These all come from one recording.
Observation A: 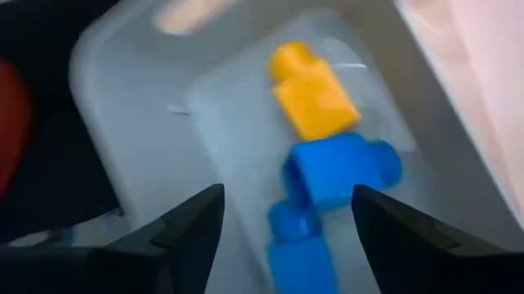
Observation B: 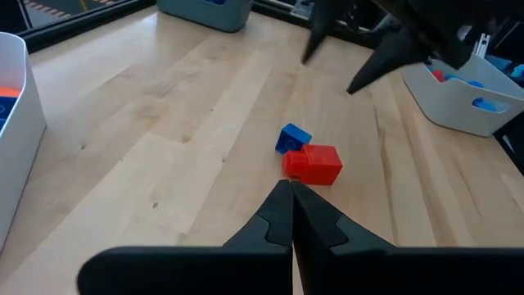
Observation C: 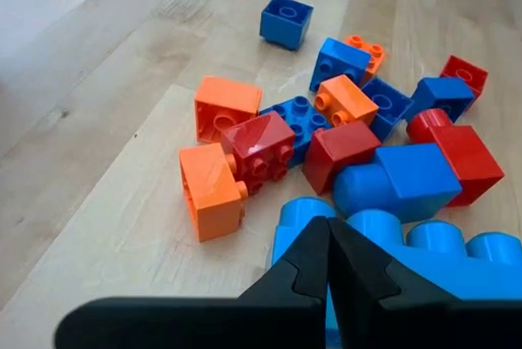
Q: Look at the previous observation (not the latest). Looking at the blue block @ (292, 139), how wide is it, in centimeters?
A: 2.7 cm
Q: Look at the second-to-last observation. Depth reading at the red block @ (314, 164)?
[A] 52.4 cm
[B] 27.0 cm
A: [B] 27.0 cm
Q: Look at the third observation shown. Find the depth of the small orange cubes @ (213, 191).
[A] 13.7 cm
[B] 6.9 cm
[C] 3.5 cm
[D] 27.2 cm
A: [A] 13.7 cm
